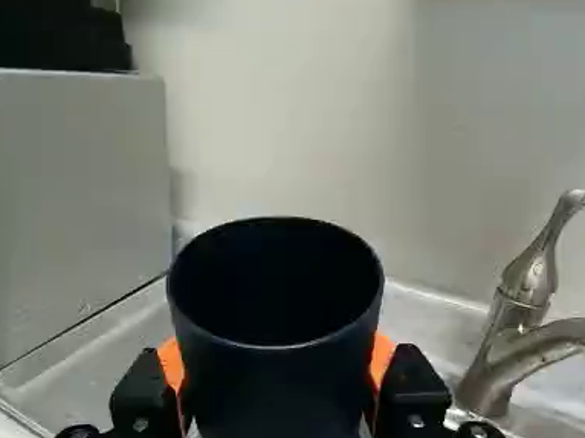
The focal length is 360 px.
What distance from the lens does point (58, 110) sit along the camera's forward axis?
0.38m

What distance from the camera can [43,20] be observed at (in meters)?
0.38

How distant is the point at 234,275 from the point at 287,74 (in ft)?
1.40

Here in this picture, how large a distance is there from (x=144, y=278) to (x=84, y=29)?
32.9 centimetres

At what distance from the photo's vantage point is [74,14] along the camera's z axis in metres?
0.41

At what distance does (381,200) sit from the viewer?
0.51 m

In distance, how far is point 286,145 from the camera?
0.54 metres

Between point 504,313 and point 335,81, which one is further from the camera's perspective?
point 335,81

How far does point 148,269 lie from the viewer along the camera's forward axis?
1.830 feet

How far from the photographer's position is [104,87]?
0.43 meters

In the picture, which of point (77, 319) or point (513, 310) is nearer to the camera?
point (513, 310)

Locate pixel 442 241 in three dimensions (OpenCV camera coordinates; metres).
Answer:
(0.198, 0.032, 0.494)

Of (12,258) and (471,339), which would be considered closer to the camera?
(12,258)

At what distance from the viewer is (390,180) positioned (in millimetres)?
500

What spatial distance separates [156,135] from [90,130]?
10.7 cm

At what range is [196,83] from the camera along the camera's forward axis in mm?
575

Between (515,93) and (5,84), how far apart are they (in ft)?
1.67

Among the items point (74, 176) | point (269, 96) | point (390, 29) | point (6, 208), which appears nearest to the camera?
point (6, 208)

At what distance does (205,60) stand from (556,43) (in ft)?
1.40

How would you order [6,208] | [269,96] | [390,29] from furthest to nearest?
[269,96]
[390,29]
[6,208]

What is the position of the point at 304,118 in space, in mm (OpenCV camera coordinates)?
(16, -135, 523)

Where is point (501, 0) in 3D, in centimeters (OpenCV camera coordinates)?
(21.4, -22.2, 41.1)

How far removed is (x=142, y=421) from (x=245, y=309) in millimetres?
59
